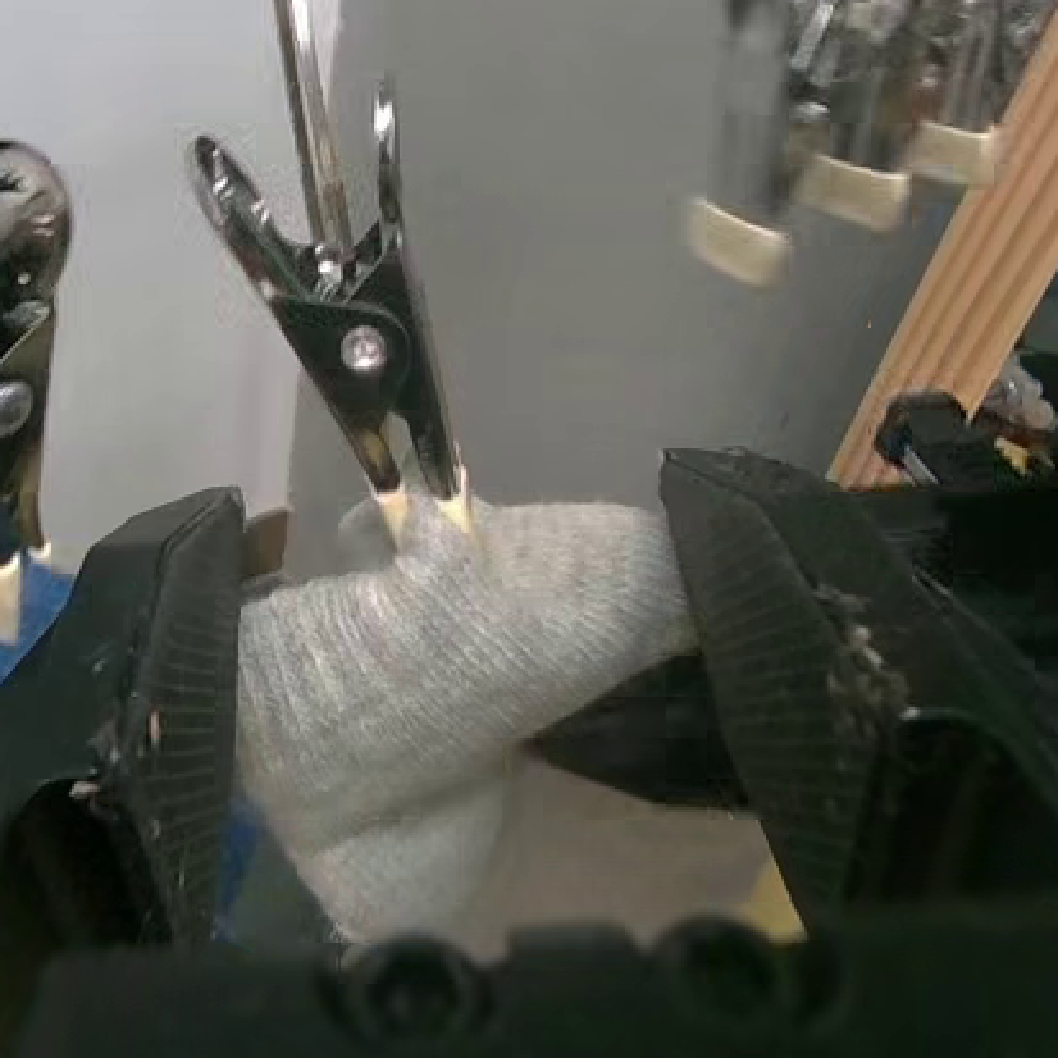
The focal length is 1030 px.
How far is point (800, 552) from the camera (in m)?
0.078
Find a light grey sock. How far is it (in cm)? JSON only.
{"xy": [393, 680], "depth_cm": 10.2}
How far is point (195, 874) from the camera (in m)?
0.077
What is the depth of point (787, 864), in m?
0.080
